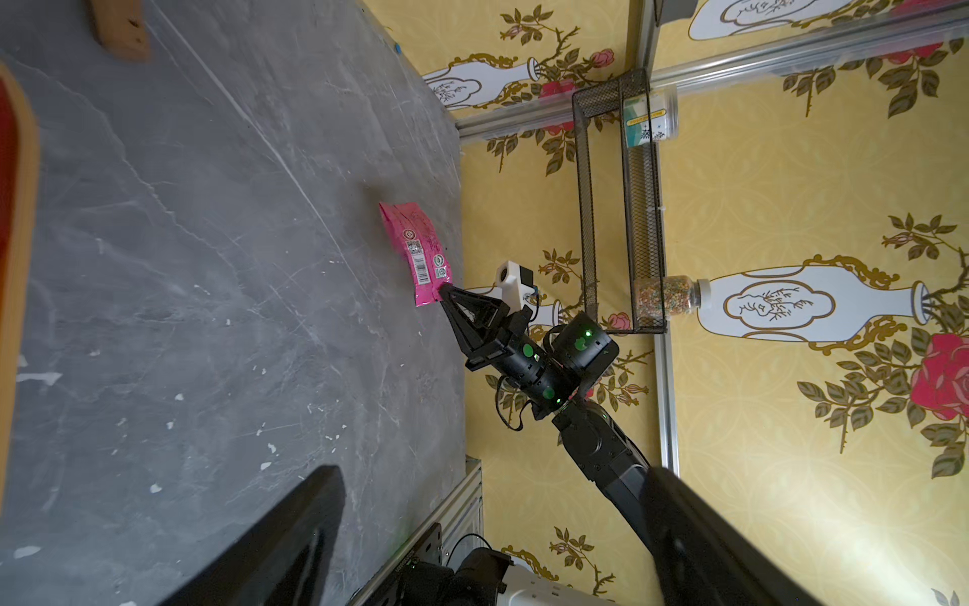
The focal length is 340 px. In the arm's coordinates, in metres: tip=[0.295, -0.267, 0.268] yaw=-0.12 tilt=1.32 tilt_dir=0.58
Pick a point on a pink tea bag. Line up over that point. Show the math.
Pink tea bag: at (409, 225)
Spot straight below the gripper: (15, 433)
Gap right in the picture ≈ 0.232 m
Gap up in the picture ≈ 0.187 m
Picture right, in the arm's axes = (cos(yaw), sin(yaw)) = (cos(-0.12), sin(-0.12)) = (0.993, -0.120)
Picture up, in the arm's axes = (-sin(yaw), cos(yaw)) = (0.120, 0.993)
Move = gap right * picture right + gap up * picture up = 0.232 * (0.993, -0.120) + 0.187 * (0.120, 0.993) = (0.253, 0.158) m
New position = tip + move = (0.295, -0.267) + (0.253, 0.158) = (0.548, -0.109) m
Length of the move = sqrt(0.253^2 + 0.158^2) = 0.298 m
Lined up to begin with (within 0.02 m)? 0.298 >= 0.02, so no
